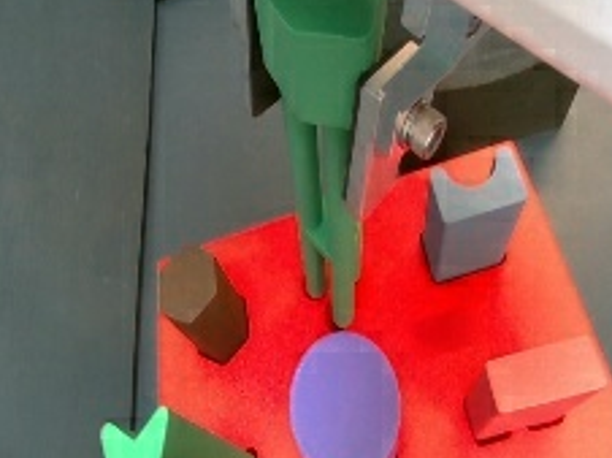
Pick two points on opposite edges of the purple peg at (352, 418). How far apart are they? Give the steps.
Real size ≈ 3.1 cm
Edges: (291, 418), (399, 418)
Size in the image = 399 − 291 = 108 px
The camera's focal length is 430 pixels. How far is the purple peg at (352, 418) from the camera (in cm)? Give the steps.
Depth = focal length × real size ÷ size in the image = 430 × 3.1 ÷ 108 = 12.3 cm
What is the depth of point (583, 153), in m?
0.295
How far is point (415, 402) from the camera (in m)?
0.213
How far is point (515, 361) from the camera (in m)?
0.163
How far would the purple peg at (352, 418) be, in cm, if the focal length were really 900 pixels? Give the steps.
Depth = focal length × real size ÷ size in the image = 900 × 3.1 ÷ 108 = 25.8 cm
